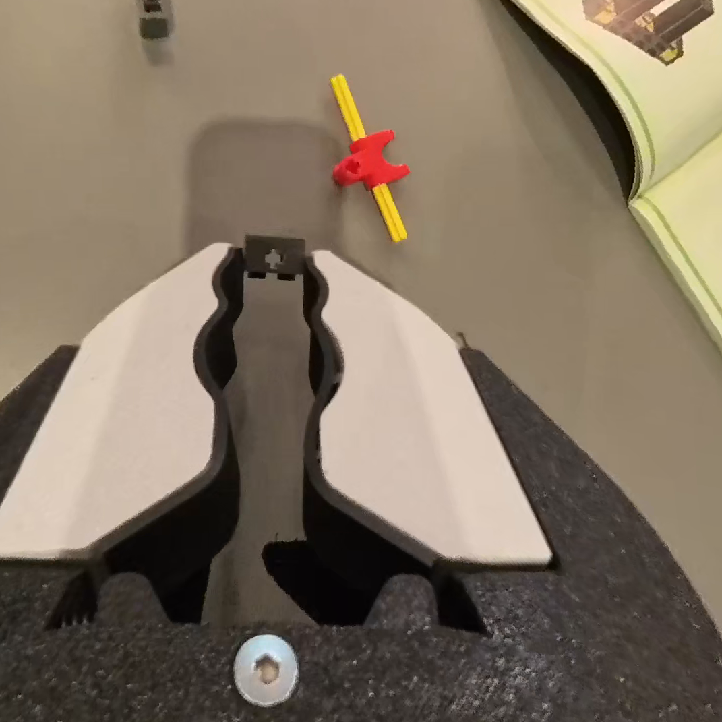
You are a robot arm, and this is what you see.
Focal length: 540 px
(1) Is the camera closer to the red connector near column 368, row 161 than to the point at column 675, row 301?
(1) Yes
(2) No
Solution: (1) Yes
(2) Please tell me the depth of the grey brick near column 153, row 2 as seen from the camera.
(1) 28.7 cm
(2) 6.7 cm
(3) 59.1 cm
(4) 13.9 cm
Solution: (4) 13.9 cm
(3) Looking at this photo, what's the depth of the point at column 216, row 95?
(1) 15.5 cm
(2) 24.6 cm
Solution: (1) 15.5 cm
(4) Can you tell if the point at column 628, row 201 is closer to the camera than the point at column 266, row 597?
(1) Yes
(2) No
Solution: (2) No
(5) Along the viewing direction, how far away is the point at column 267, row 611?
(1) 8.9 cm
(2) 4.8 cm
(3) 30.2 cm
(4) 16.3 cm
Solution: (4) 16.3 cm
